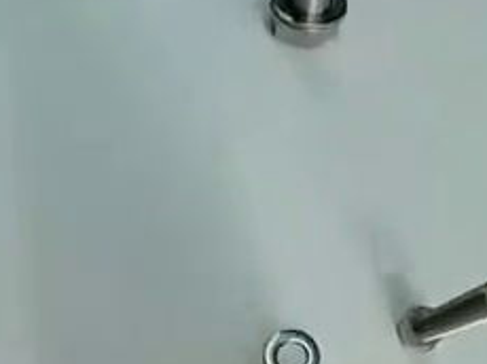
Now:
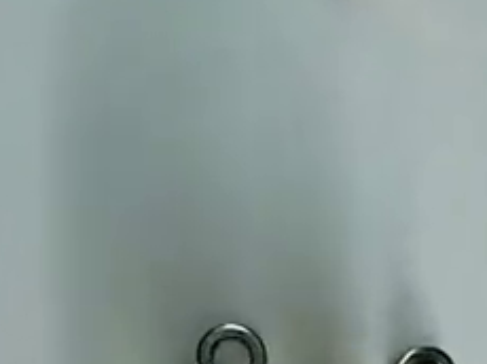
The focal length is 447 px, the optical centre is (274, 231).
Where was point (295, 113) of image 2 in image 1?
[298, 166]
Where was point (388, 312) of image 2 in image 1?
[402, 297]
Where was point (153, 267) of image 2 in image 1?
[213, 300]
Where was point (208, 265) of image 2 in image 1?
[257, 290]
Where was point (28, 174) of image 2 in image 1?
[88, 245]
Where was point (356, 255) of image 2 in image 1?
[368, 259]
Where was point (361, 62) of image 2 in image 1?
[337, 120]
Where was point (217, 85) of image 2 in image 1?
[234, 155]
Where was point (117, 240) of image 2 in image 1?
[178, 284]
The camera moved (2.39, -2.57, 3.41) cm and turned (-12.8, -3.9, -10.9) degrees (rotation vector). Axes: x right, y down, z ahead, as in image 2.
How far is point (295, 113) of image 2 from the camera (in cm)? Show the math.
Match in image 1: (298, 166)
Lens distortion: small
With the camera's turn undone = (298, 166) rotated by (12.8, 3.9, 10.9) degrees = (354, 68)
Parallax in x = 354 - 295 = 59 px
Pixels from centre = 354 - 274 = 80 px
Depth = (focal length * move right - pixels from centre * move ahead) / parallax = (447 * 2.39 - 80 * 3.41) / 59 = (1068.33 - 272.8) / 59 = 795.53 / 59 = 13.5 cm
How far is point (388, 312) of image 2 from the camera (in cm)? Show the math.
Match in image 1: (402, 297)
Lens distortion: too large to triangulate
Depth by eye ~ 12.9 cm
